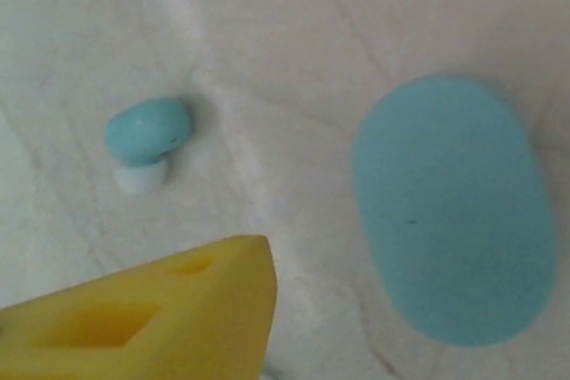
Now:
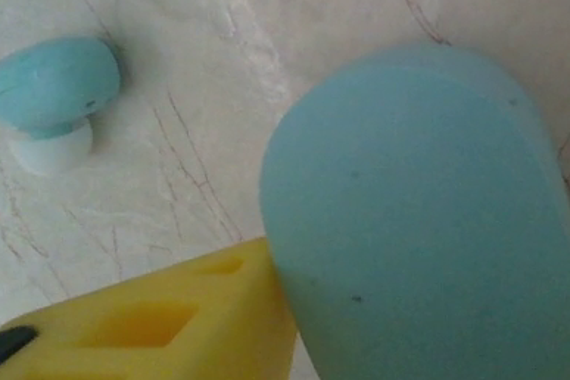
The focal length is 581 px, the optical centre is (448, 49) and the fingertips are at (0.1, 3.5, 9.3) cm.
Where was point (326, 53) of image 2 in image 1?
[325, 101]
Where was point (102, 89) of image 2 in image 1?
[180, 131]
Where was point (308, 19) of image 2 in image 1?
[314, 81]
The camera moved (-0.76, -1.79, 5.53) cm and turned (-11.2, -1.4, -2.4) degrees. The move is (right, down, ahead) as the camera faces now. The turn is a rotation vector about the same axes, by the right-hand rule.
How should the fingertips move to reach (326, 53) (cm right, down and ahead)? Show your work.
Match in image 1: (325, 101)
Lens distortion: small
With the camera's turn undone = (325, 101) rotated by (11.2, 1.4, 2.4) degrees = (340, -18)
Parallax in y = -18 - 53 = -71 px
Pixels from centre = -18 - 49 = -67 px
Depth = (focal length × move down - pixels from centre × move ahead) / parallax = (581 × (-1.79) - (-67) × 5.53) / (-71) = (-1039.99 - (-370.51)) / (-71) = -669.48 / (-71) = 9.4 cm
Right of the camera = (x - centre x) × depth / focal length = (326 - 448) × 9.4 / 581 = -2.0 cm
Down from the camera = (y - centre y) × depth / focal length = (53 - 49) × 9.4 / 581 = 0.1 cm
Offset = (right, down, depth) - fingertips = (-2.0, 0.1, 9.4) - (0.1, 3.5, 9.3) = (-2.1, -3.4, 0.1) cm
Between the fingers? no
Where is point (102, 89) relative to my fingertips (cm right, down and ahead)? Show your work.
Match in image 1: (180, 131)
Lens distortion: small
With the camera's turn undone = (180, 131) rotated by (11.2, 1.4, 2.4) degrees = (198, 6)
Parallax in x = 198 - 102 = 96 px
Pixels from centre = 198 - 448 = -250 px
Depth = (focal length × move right - pixels from centre × move ahead) / parallax = (581 × (-0.76) - (-250) × 5.53) / 96 = (-441.56 - (-1382.5)) / 96 = 940.94 / 96 = 9.8 cm
Right of the camera = (x - centre x) × depth / focal length = (102 - 448) × 9.8 / 581 = -5.8 cm
Down from the camera = (y - centre y) × depth / focal length = (89 - 49) × 9.8 / 581 = 0.7 cm
Offset = (right, down, depth) - fingertips = (-5.8, 0.7, 9.8) - (0.1, 3.5, 9.3) = (-5.9, -2.8, 0.5) cm
Between the fingers? no
